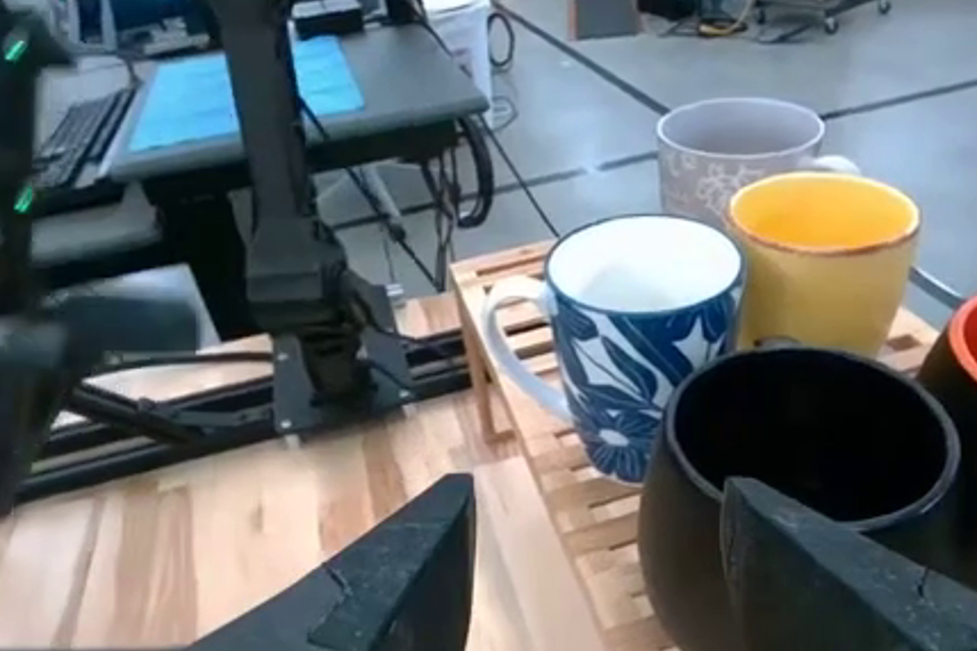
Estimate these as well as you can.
Were the photo printed and hung upside down on a wall, which of the black mug located at (x=805, y=419) or the flowered mug located at (x=638, y=294) would be seen nearer the ceiling?
Options: the flowered mug | the black mug
the black mug
Suppose you tipped the photo onto its side so its top edge faced right. Which of the black mug located at (x=805, y=419) or the flowered mug located at (x=638, y=294) would sit nearer the right edge?
Options: the black mug | the flowered mug
the flowered mug
If the black mug located at (x=805, y=419) were moved slightly leftward in the frame, would it get farther from the flowered mug located at (x=638, y=294) in the image?
Options: no | yes
no
If the image were wrongly displayed as its mirror image, which way would one look from the flowered mug located at (x=638, y=294) to find the black mug located at (x=805, y=419), right or left?
Options: right | left
left
